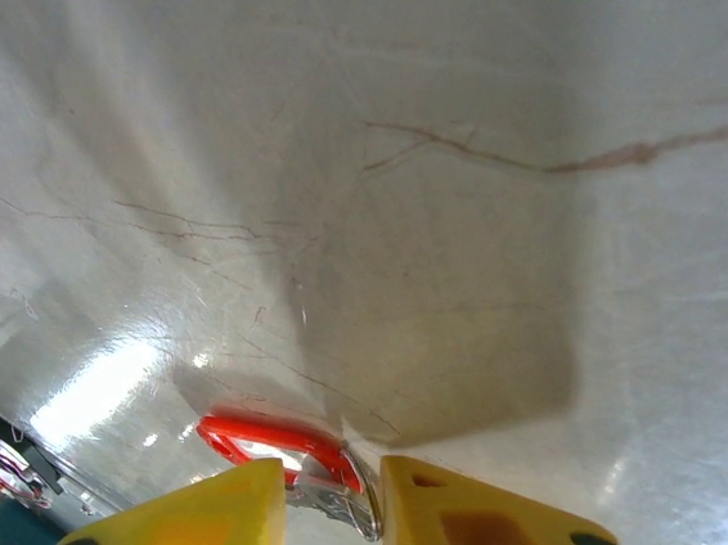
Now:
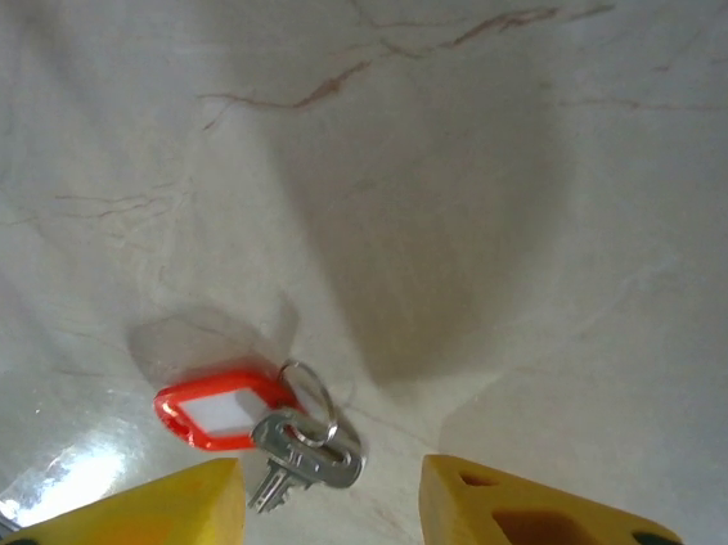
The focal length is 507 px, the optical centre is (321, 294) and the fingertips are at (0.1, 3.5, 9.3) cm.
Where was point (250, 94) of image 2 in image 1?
[463, 137]
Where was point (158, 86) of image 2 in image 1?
[295, 96]
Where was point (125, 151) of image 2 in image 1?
[227, 170]
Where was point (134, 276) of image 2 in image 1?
[220, 307]
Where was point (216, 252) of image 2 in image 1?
[348, 313]
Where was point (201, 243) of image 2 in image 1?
[326, 298]
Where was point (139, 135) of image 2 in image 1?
[253, 155]
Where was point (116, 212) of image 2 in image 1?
[202, 237]
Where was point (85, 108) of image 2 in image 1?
[168, 104]
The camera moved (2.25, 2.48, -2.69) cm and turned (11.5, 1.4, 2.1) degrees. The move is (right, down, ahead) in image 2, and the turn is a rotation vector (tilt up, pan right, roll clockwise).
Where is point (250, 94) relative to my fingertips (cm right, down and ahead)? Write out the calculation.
Same point in image 1: (463, 137)
Lens distortion: small
Corrected for the turn = (463, 137) rotated by (-11.5, -1.4, -2.1) degrees = (440, 239)
Shift in x = 440 - 250 = 190 px
Pixels from centre = 440 - 321 = 119 px
Depth = (focal length · move right - pixels from centre · move ahead) / shift = (507 · 2.25 - 119 · (-2.69)) / 190 = (1140.75 - (-320.11)) / 190 = 1460.86 / 190 = 7.7 cm
Right of the camera = (x - centre x) · depth / focal length = (250 - 321) · 7.7 / 507 = -1.1 cm
Down from the camera = (y - centre y) · depth / focal length = (94 - 294) · 7.7 / 507 = -3.0 cm
From the fingertips = (right, down, depth) - fingertips = (-1.1, -3.0, 7.7) - (0.1, 3.5, 9.3) = (-1.2, -6.5, -1.6) cm
Is that point where the fingertips would close? no
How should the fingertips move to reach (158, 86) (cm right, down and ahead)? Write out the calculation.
Same point in image 1: (295, 96)
Lens distortion: small
Corrected for the turn = (295, 96) rotated by (-11.5, -1.4, -2.1) degrees = (279, 207)
Shift in x = 279 - 158 = 121 px
Pixels from centre = 279 - 321 = -42 px
Depth = (focal length · move right - pixels from centre · move ahead) / shift = (507 · 2.25 - (-42) · (-2.69)) / 121 = (1140.75 - 112.98) / 121 = 1027.77 / 121 = 8.5 cm
Right of the camera = (x - centre x) · depth / focal length = (158 - 321) · 8.5 / 507 = -2.7 cm
Down from the camera = (y - centre y) · depth / focal length = (86 - 294) · 8.5 / 507 = -3.5 cm
From the fingertips = (right, down, depth) - fingertips = (-2.7, -3.5, 8.5) - (0.1, 3.5, 9.3) = (-2.8, -7.0, -0.8) cm
Is that point where the fingertips would close? no
